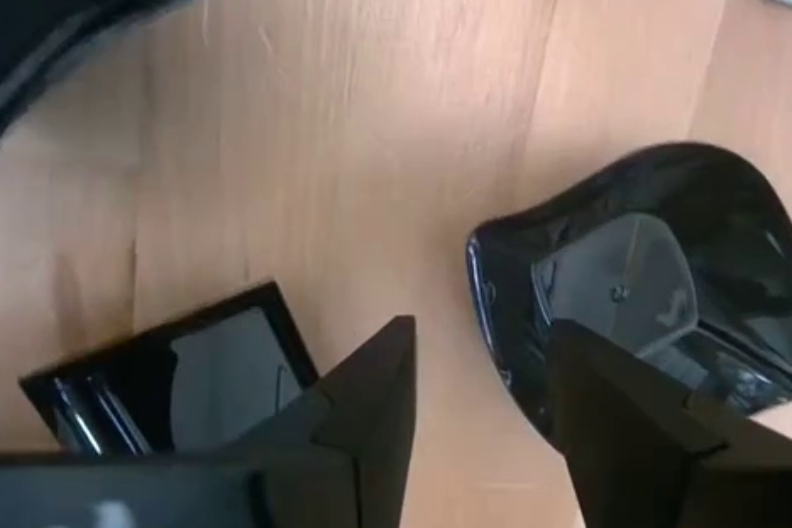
Operator: What is the Euclidean distance from the gripper fingertips to the rounded plate at (x=659, y=278) (centimeters)? Round it.
Robot: roughly 7cm
Operator: What is the Euclidean distance from the gripper fingertips to the squarish plate at (x=173, y=378) (centimeters)? Round it.
Robot: roughly 9cm
